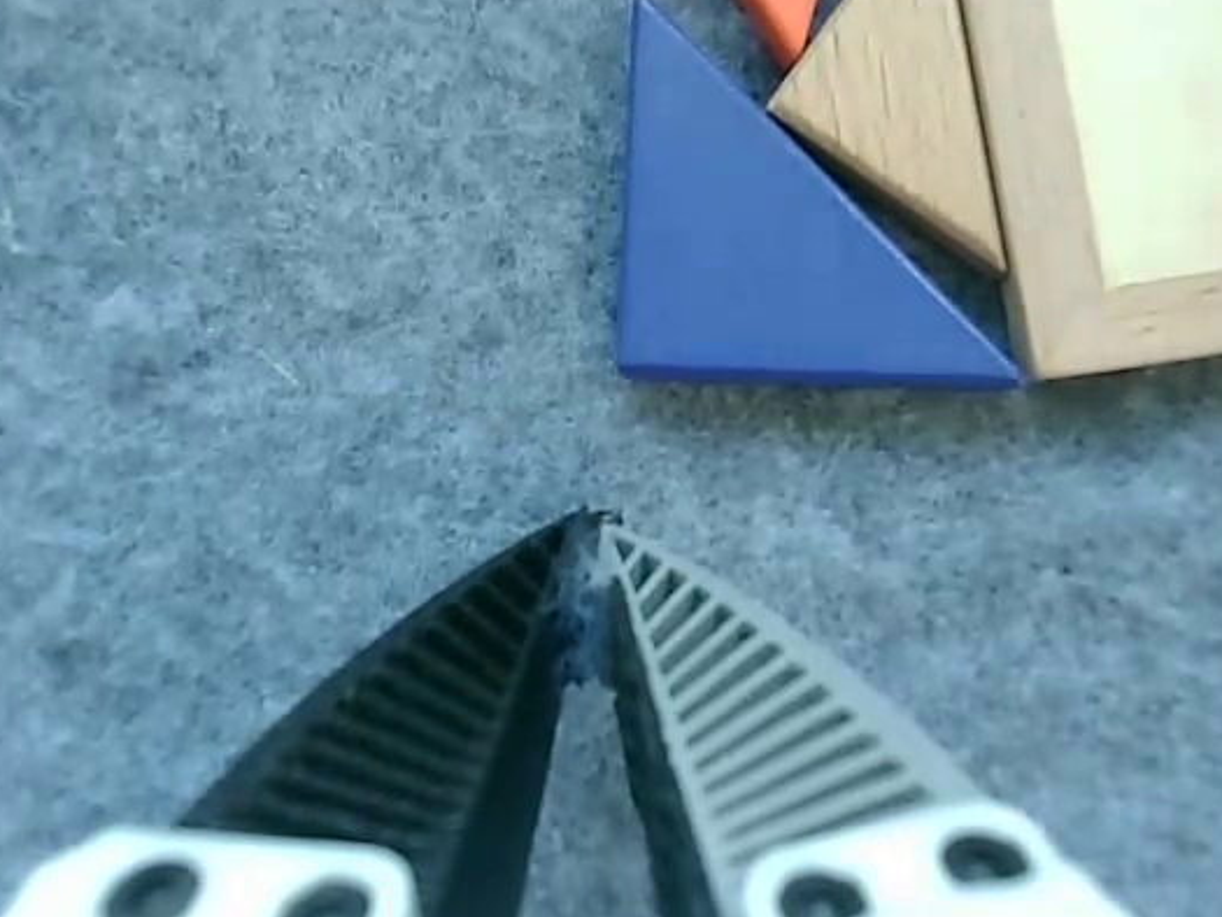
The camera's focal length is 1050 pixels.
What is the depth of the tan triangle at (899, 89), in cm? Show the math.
Actual size ≈ 2.3 cm
Edge pixels: (774, 113), (971, 76)
Apparent size = sqrt((971 - 774)^2 + (113 - 76)^2) = 200 px
Depth = focal length * actual size / apparent size = 1050 * 2.3 / 200 = 12.1 cm
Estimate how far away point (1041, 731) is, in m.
0.125
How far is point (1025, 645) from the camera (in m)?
0.125
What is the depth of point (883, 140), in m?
0.120
